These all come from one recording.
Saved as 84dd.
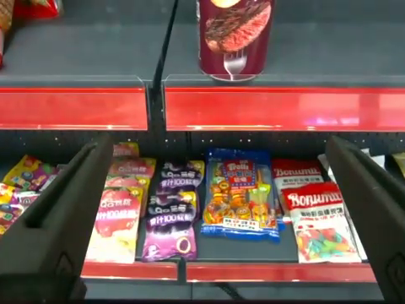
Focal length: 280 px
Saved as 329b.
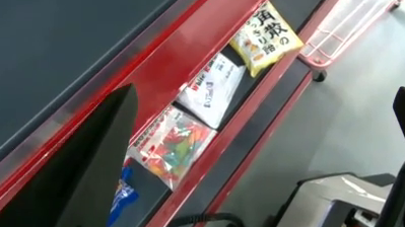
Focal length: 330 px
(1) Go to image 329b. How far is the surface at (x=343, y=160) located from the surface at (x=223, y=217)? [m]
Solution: 0.490 metres
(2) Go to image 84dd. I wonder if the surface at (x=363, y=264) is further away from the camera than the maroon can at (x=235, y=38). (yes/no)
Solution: yes
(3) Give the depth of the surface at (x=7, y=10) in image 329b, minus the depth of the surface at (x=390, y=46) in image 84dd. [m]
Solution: -0.113 metres
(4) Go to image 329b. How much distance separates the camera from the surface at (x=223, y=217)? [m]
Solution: 0.998 metres
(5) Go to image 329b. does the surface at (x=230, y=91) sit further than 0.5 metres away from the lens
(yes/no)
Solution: yes
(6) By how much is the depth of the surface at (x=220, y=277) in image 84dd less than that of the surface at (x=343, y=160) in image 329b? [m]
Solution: 0.583 metres
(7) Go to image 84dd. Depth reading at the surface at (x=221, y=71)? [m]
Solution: 0.254 metres
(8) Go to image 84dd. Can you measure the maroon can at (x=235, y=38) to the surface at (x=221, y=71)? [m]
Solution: 0.032 metres
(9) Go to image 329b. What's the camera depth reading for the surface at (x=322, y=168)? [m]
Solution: 1.136 metres
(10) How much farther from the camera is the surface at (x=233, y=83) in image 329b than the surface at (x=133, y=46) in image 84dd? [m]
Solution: 0.327 metres
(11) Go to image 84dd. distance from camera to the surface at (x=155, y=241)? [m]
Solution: 0.576 metres
